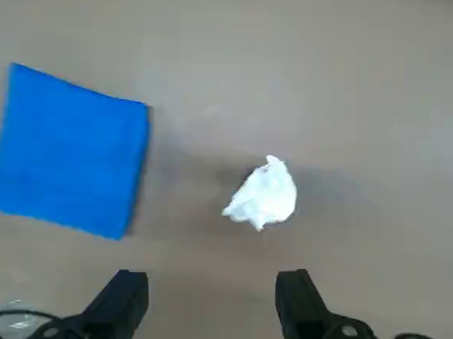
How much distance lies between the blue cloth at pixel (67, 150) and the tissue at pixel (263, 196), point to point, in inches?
10 inches
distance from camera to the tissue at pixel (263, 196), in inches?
16 inches
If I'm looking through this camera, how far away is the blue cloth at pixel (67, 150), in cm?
38 centimeters
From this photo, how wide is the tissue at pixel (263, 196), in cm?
7 centimeters
